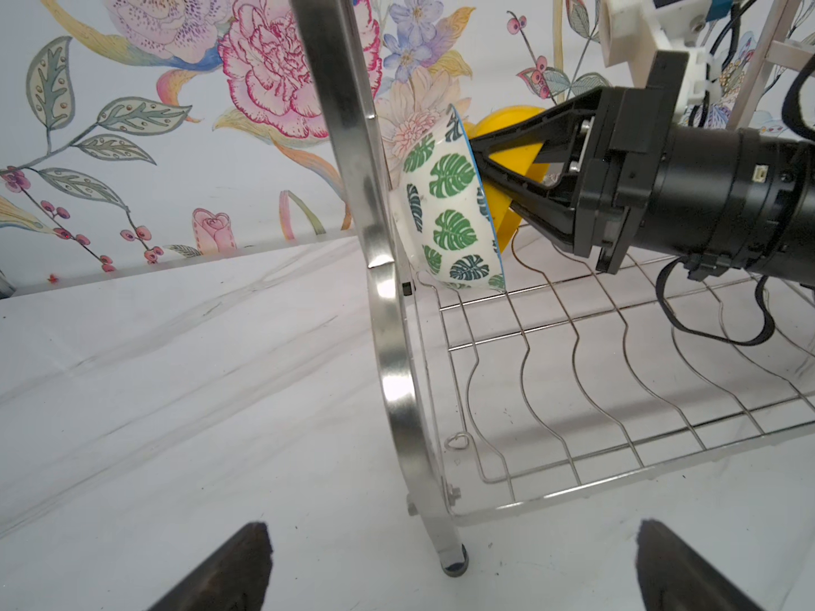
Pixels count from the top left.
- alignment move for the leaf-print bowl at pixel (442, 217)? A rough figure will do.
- Shift 0 centimeters left and 4 centimeters up.
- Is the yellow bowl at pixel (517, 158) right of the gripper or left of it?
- Hmm, right.
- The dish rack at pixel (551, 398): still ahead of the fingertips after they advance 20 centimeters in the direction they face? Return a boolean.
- False
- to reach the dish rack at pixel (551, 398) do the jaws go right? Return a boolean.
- True
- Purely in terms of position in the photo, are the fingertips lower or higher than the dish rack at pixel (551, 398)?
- The fingertips are lower in the photo.
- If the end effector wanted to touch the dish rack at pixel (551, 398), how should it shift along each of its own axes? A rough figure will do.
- It's 8 centimeters right, 8 centimeters down and 17 centimeters forward in the gripper's frame.
